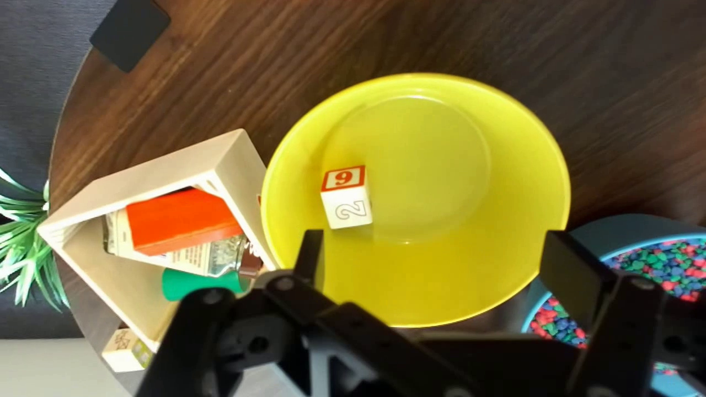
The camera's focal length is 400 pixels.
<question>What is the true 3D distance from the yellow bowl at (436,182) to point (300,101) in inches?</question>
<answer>4.3 in</answer>
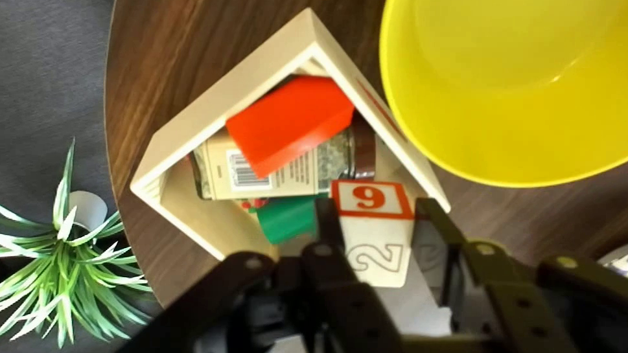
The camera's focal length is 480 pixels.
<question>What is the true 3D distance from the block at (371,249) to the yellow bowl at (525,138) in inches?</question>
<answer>6.7 in</answer>
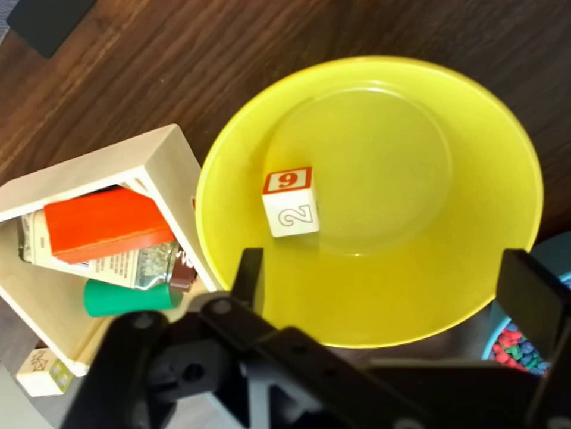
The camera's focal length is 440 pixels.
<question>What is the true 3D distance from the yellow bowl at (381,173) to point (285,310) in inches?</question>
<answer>4.2 in</answer>
